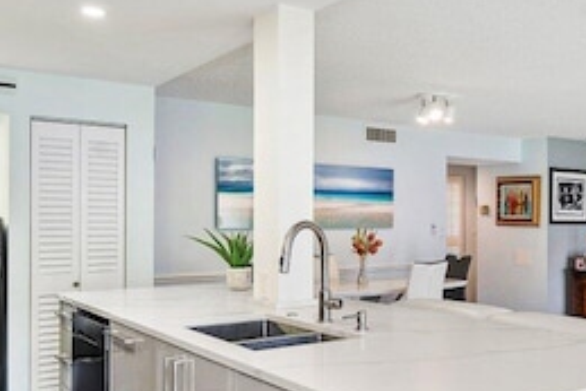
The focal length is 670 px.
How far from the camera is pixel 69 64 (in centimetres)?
471

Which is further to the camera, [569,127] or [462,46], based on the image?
[569,127]

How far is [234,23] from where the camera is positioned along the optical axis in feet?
12.2

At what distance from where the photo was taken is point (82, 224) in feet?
16.4

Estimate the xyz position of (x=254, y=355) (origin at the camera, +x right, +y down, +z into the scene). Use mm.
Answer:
(-95, 462, 1947)

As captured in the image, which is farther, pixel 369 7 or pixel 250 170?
pixel 250 170

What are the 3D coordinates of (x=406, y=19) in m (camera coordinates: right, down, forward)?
(0.63, -0.95, 3.61)

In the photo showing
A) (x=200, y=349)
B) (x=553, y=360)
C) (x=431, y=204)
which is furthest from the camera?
(x=431, y=204)

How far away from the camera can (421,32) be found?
151 inches

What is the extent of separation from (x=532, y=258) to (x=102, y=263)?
5.26 meters

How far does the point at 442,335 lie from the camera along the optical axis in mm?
2269

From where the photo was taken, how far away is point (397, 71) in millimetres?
4794

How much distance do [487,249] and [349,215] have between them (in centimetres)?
277

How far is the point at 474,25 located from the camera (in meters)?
3.63

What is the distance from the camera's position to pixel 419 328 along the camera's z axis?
2.43m

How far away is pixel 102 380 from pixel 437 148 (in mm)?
5366

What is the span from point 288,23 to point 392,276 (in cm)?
406

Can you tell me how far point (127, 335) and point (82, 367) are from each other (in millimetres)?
629

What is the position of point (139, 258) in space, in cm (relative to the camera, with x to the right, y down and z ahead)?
(-105, 47, 515)

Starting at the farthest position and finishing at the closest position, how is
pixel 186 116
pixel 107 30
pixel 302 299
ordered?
1. pixel 186 116
2. pixel 107 30
3. pixel 302 299

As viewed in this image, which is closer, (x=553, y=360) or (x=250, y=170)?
(x=553, y=360)

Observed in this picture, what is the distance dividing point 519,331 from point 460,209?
744 centimetres

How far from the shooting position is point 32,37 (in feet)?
13.5
